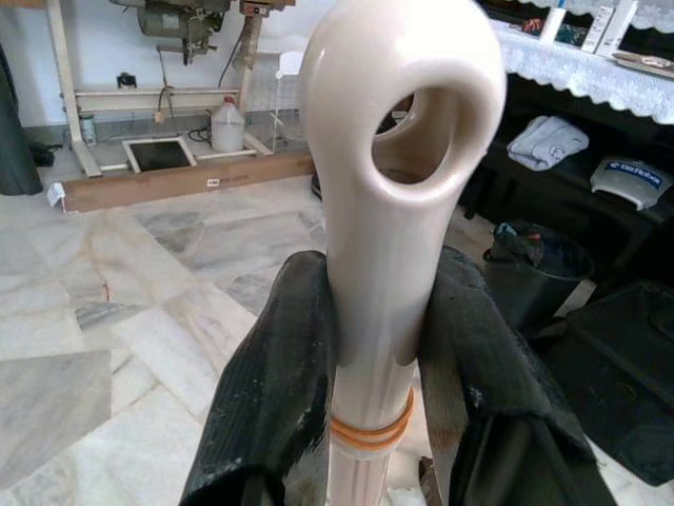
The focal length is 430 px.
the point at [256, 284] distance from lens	50.4in
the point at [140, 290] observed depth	46.5in
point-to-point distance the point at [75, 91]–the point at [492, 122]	76.6in
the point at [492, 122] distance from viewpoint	2.6in
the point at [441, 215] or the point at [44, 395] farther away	the point at [44, 395]
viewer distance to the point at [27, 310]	42.0in
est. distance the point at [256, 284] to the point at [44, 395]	22.6in
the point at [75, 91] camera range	62.6in
